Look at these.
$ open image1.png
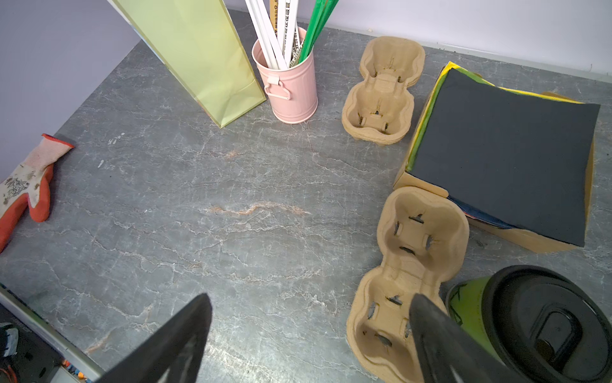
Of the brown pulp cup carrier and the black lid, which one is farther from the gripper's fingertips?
brown pulp cup carrier

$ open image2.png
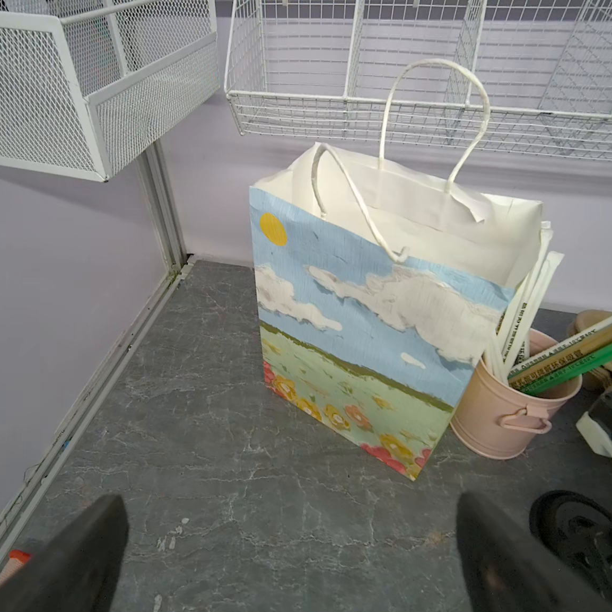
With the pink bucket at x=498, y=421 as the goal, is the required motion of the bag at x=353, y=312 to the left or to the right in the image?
right

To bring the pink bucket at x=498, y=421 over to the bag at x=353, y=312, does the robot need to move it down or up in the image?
up

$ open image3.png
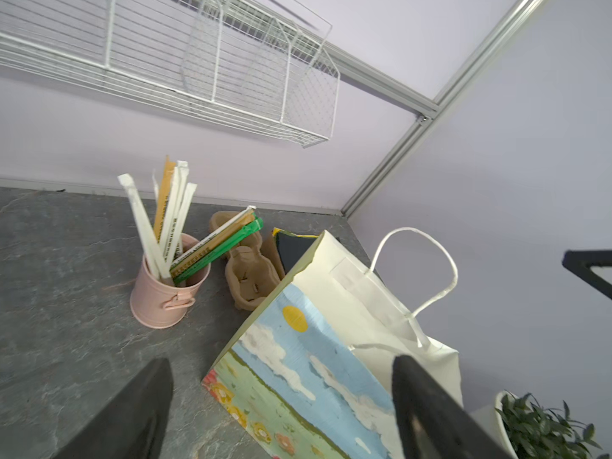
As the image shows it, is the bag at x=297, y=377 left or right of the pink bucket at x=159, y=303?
right

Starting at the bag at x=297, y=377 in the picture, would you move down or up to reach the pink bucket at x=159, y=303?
up

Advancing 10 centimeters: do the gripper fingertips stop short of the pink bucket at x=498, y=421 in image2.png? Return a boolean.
true

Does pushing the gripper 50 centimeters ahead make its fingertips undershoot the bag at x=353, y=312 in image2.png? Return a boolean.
false

